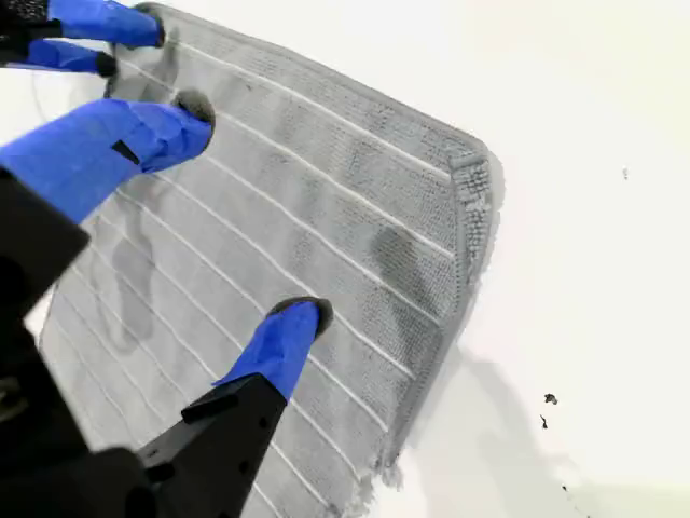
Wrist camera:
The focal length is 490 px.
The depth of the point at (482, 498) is 175 mm.
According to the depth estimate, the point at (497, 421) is 172 mm from the camera.
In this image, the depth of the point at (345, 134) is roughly 214 mm.
